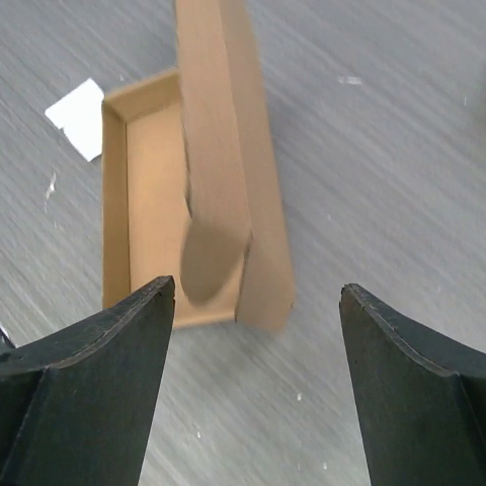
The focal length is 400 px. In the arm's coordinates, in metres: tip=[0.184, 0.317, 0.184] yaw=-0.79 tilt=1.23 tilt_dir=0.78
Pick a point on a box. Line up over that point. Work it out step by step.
Box: at (176, 203)
Going straight down, the gripper lands at: (258, 342)
Offset right in the picture: about -0.068 m
Offset up in the picture: about 0.110 m
Picture right, in the arm's axes = (cos(yaw), sin(yaw)) = (cos(-0.79), sin(-0.79)) = (0.704, -0.710)
Picture up, in the arm's axes = (-sin(yaw), cos(yaw)) = (0.710, 0.704)
Move = offset right * picture right + offset up * picture up = -0.068 * (0.704, -0.710) + 0.110 * (0.710, 0.704) = (0.030, 0.126) m
Target = tip + move = (0.184, 0.317) + (0.030, 0.126) = (0.214, 0.443) m
Length of the move = sqrt(0.030^2 + 0.126^2) = 0.130 m
Lined up to begin with (within 0.02 m)? 0.130 >= 0.02, so no
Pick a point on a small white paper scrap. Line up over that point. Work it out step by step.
Small white paper scrap: at (75, 113)
Going straight down, the gripper lands at: (258, 342)
Offset right in the picture: about -0.172 m
Offset up in the picture: about 0.203 m
Picture right, in the arm's axes = (cos(yaw), sin(yaw)) = (cos(-0.79), sin(-0.79)) = (0.704, -0.710)
Picture up, in the arm's axes = (-sin(yaw), cos(yaw)) = (0.710, 0.704)
Move = offset right * picture right + offset up * picture up = -0.172 * (0.704, -0.710) + 0.203 * (0.710, 0.704) = (0.023, 0.265) m
Target = tip + move = (0.184, 0.317) + (0.023, 0.265) = (0.207, 0.582) m
Length of the move = sqrt(0.023^2 + 0.265^2) = 0.266 m
Lined up to begin with (within 0.02 m)? 0.266 >= 0.02, so no
